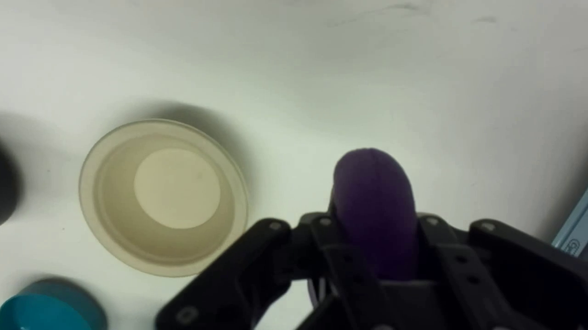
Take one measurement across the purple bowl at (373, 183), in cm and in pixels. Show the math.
Physical size ≈ 3.1 cm
Edges: (338, 220), (415, 209)
Size in pixels = √((415 − 338)² + (220 − 209)²) = 78 px
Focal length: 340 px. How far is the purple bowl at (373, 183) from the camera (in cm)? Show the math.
Depth = focal length × physical size ÷ size in pixels = 340 × 3.1 ÷ 78 = 13.5 cm
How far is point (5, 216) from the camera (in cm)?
33.2
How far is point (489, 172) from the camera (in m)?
0.33
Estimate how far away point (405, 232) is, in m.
0.13
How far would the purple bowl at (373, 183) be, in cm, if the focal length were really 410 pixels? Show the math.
Depth = focal length × physical size ÷ size in pixels = 410 × 3.1 ÷ 78 = 16.3 cm
